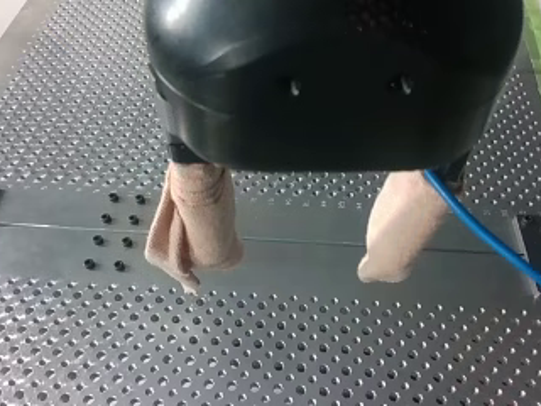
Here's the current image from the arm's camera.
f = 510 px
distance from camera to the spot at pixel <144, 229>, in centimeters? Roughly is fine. 55cm
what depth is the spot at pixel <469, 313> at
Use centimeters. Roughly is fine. 49cm
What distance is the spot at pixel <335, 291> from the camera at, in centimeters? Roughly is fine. 50cm
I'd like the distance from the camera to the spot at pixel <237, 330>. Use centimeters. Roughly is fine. 48cm
